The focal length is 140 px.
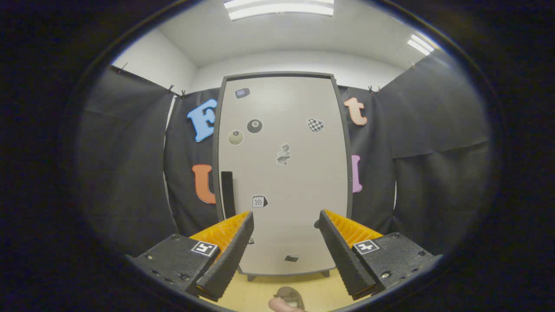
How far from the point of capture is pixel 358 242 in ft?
0.24

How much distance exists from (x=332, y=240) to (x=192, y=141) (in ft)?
3.56

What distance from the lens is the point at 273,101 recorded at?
38.6 centimetres

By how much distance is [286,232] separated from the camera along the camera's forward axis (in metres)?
0.34

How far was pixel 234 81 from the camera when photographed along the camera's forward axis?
0.40 metres

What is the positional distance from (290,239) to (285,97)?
1.592ft

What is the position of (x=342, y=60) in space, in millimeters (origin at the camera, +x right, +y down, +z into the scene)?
(752, -1363, 1165)

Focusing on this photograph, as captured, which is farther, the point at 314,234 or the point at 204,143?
the point at 204,143

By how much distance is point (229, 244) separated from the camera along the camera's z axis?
0.08m

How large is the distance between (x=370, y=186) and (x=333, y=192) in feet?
2.45

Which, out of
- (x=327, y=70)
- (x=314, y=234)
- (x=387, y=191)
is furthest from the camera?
(x=327, y=70)

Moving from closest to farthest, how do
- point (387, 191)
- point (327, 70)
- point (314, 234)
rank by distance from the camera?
1. point (314, 234)
2. point (387, 191)
3. point (327, 70)

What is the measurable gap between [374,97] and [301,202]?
1.11 metres

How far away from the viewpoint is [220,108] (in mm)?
384

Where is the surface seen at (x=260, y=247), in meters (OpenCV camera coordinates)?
(-0.063, 0.311, 0.334)

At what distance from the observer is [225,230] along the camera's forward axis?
98 mm

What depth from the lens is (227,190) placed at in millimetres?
342

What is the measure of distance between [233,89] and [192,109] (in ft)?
2.60

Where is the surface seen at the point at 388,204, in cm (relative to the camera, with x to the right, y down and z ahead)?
(80.2, 40.6, 74.9)

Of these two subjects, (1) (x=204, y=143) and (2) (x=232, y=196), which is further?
(1) (x=204, y=143)

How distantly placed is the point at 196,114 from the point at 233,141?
0.83m

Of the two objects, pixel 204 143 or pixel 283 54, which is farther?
pixel 283 54

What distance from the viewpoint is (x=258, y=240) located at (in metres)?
0.34
